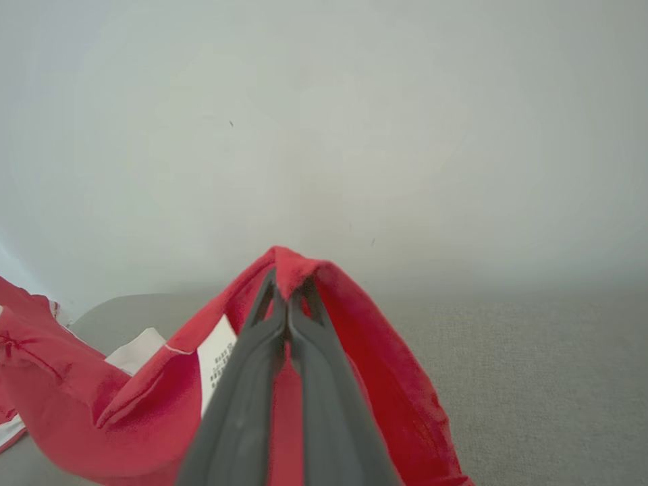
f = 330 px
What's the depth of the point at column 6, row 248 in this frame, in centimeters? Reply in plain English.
In camera coordinates, the point at column 6, row 248 has a depth of 93.3 cm.
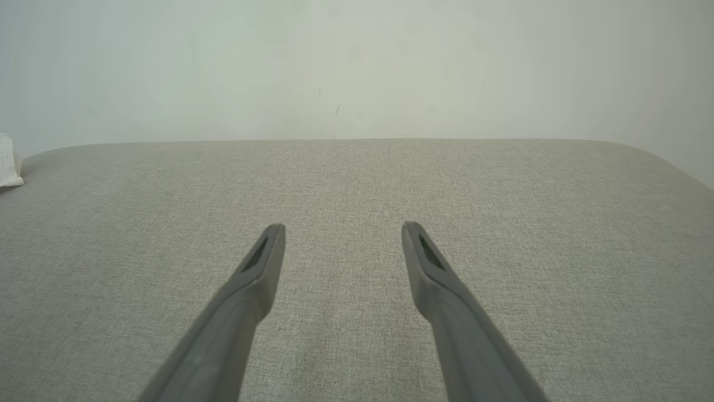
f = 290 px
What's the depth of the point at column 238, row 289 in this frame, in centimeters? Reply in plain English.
In camera coordinates, the point at column 238, row 289 has a depth of 7.8 cm.
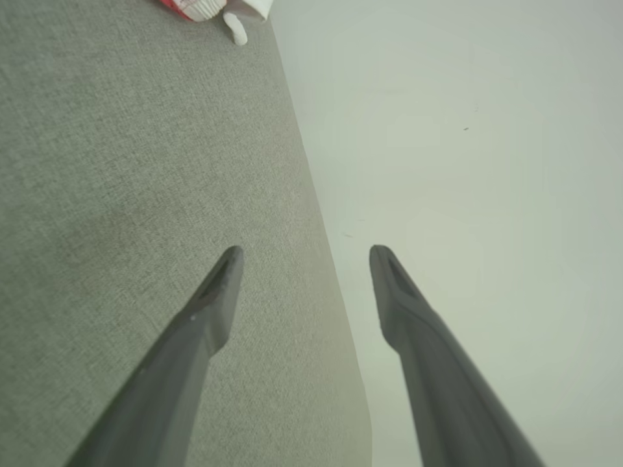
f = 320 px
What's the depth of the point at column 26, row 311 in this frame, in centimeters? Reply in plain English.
In camera coordinates, the point at column 26, row 311 has a depth of 10.2 cm.
